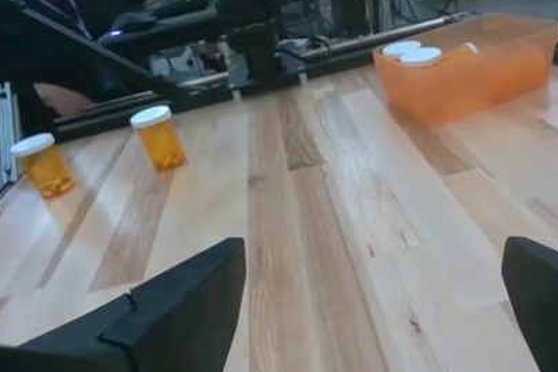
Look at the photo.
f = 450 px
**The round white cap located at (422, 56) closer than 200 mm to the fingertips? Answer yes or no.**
no

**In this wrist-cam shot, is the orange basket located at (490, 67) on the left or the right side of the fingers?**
right

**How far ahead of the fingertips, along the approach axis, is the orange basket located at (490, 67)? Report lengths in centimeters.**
40.0

